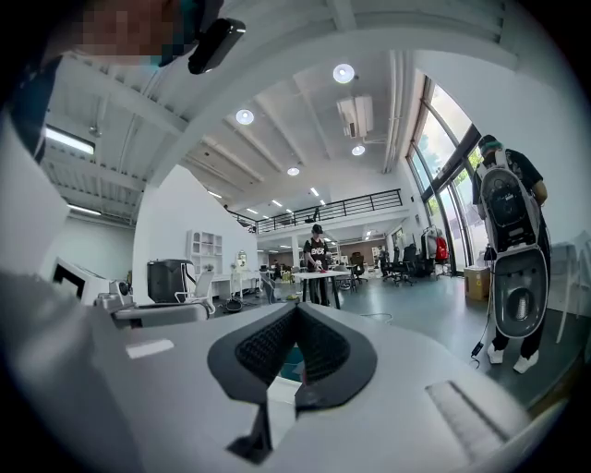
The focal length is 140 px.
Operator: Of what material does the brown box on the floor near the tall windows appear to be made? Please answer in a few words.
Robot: It appears to be cardboard.
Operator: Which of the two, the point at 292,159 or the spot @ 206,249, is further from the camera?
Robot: The point at 292,159 is the more distant one.
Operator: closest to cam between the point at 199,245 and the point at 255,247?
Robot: Going with the point at 199,245.
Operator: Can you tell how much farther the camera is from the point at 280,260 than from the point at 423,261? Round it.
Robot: My estimate is 4.9 m.
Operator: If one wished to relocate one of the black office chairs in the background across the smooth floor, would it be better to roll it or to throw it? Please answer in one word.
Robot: Roll
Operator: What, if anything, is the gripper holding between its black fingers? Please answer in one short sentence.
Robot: The gripper does not appear to be holding anything.
